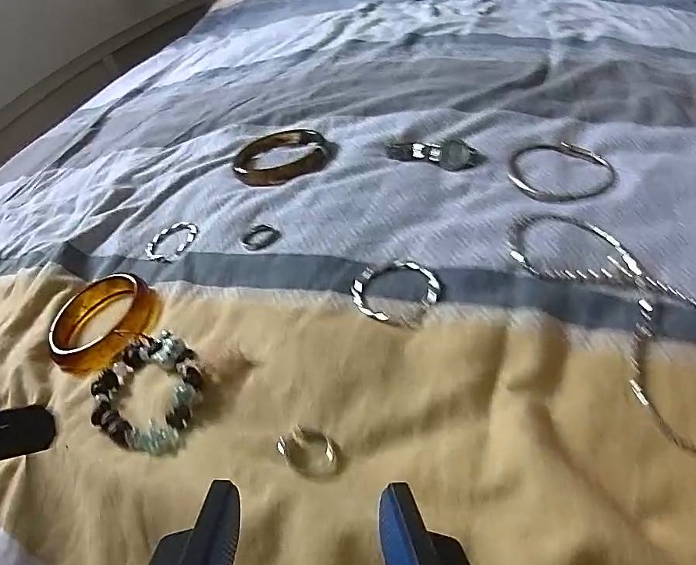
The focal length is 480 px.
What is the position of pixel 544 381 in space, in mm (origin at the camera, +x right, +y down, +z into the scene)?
(76, 35, 171)

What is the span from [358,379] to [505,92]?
0.988 feet

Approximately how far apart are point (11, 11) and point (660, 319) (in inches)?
71.55

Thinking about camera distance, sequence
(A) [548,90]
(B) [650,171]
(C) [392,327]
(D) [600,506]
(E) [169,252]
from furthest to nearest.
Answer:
(A) [548,90], (E) [169,252], (B) [650,171], (C) [392,327], (D) [600,506]

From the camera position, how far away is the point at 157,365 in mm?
222

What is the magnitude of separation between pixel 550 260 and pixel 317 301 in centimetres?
11.5

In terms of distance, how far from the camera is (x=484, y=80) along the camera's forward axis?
401 mm

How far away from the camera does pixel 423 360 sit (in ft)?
0.628

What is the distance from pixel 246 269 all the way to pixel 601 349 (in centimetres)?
18.7

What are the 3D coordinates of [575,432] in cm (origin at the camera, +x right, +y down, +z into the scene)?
(8.2, 5.0, 15.2)

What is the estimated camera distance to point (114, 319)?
0.271m

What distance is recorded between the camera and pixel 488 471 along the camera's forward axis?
0.146m

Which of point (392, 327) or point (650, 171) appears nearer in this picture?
point (392, 327)

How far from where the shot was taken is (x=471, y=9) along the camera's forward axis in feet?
2.174

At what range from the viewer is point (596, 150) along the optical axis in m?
0.283

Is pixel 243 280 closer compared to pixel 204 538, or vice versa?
pixel 204 538

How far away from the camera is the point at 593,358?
174 millimetres

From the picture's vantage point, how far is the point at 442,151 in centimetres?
31.5

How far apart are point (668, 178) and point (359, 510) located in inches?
10.36

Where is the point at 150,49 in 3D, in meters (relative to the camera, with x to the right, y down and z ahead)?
(-0.776, -1.005, 1.712)

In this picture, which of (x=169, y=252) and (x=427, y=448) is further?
(x=169, y=252)

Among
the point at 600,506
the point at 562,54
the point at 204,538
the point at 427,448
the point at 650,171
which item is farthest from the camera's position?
the point at 562,54

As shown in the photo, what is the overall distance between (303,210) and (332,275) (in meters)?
0.068
